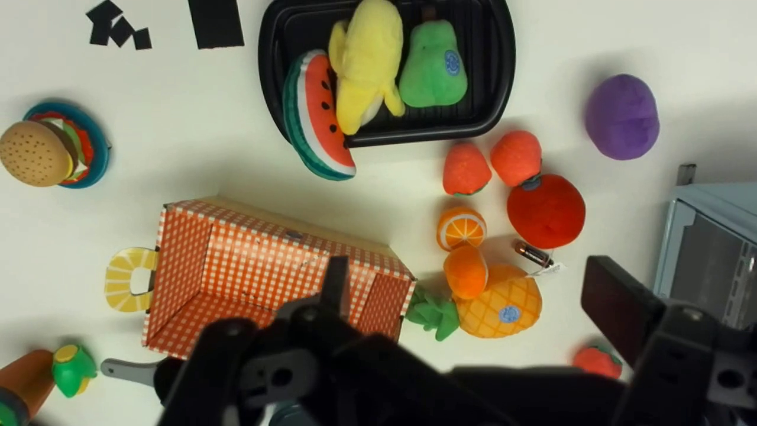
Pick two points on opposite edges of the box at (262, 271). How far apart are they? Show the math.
Physical size ≈ 29.9 cm
Edge pixels: (106, 286), (398, 259)
Size in pixels = √((398 − 106)² + (286 − 259)²) = 293 px
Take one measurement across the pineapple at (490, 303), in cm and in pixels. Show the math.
Physical size ≈ 9.2 cm
Edge pixels: (458, 312), (538, 290)
Size in pixels = √((538 − 458)² + (312 − 290)²) = 83 px
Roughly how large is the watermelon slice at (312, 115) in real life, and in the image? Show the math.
Physical size ≈ 12.1 cm
Edge pixels: (298, 58), (328, 178)
Size in pixels = √((328 − 298)² + (178 − 58)²) = 124 px
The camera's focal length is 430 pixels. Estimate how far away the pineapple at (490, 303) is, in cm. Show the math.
Distance from the camera = focal length × physical size / size in pixels = 430 × 9.2 / 83 = 47.7 cm
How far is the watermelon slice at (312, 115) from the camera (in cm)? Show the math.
Distance from the camera = focal length × physical size / size in pixels = 430 × 12.1 / 124 = 42.0 cm
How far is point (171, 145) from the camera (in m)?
0.500
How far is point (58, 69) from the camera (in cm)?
47.3
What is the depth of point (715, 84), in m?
0.462
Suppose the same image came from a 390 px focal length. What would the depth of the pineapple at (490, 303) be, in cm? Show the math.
Distance from the camera = focal length × physical size / size in pixels = 390 × 9.2 / 83 = 43.2 cm
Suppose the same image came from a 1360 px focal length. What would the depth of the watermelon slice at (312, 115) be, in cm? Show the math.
Distance from the camera = focal length × physical size / size in pixels = 1360 × 12.1 / 124 = 132.7 cm
